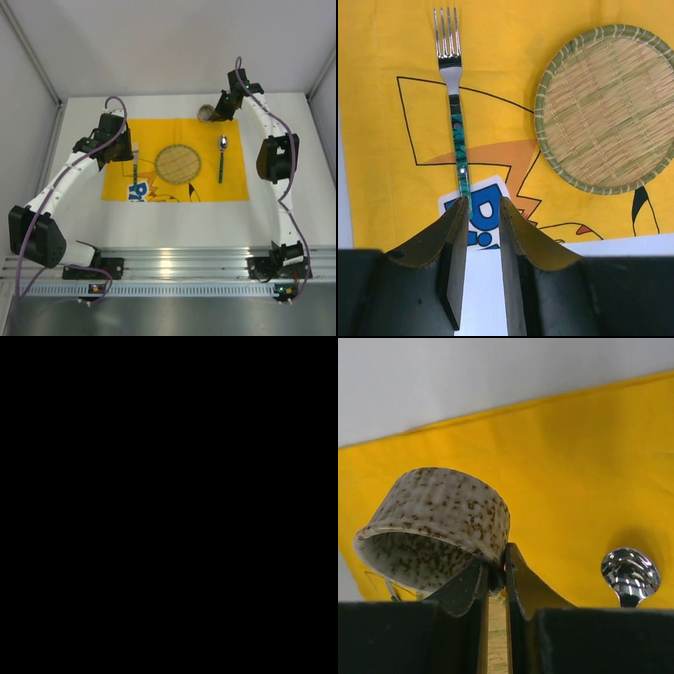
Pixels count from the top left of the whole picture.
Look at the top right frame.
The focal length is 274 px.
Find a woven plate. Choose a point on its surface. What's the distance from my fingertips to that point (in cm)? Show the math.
Where the fingertips would meet: pixel (482, 203), depth: about 14.9 cm
Woven plate: pixel (612, 108), depth: about 30.3 cm
Ahead = object depth - fingertip depth = 30.3 - 14.9 = 15.4 cm
Right of the fingertips: about 14.5 cm
Down from the fingertips: about -8.6 cm
Distance = sqrt(ahead^2 + right^2 + down^2) = sqrt(15.4^2 + 14.5^2 + (-8.6)^2) = 22.8 cm
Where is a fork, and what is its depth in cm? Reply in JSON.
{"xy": [457, 133], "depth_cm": 28.4}
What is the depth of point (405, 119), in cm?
28.0
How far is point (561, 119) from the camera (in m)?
0.292
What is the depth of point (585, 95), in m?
0.295
